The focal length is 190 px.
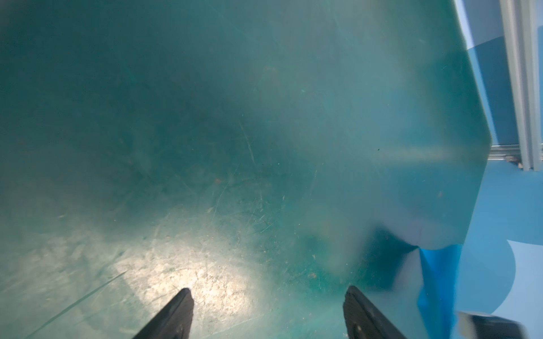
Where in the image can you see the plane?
(437, 279)

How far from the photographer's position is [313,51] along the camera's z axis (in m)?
0.198

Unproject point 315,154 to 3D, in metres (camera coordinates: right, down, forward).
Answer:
(0.055, -0.026, 0.217)

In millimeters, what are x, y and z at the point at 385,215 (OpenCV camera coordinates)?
(195, 57, 314)

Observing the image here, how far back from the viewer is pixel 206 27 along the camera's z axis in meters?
0.144

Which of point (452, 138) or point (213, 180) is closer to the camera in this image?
point (213, 180)

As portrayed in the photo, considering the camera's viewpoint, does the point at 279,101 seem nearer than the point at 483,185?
Yes

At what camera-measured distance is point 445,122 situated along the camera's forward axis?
0.391m

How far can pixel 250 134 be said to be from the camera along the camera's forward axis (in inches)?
6.81

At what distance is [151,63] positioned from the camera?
0.426 ft

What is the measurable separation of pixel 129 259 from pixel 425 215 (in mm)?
507

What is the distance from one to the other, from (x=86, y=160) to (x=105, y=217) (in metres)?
0.036

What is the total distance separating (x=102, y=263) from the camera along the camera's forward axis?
130mm

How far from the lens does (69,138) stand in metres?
0.114

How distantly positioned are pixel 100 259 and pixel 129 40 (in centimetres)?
13.7

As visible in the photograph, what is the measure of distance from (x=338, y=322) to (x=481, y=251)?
58.1 cm

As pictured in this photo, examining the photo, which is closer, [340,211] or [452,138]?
[340,211]

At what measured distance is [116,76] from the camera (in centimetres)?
12.2
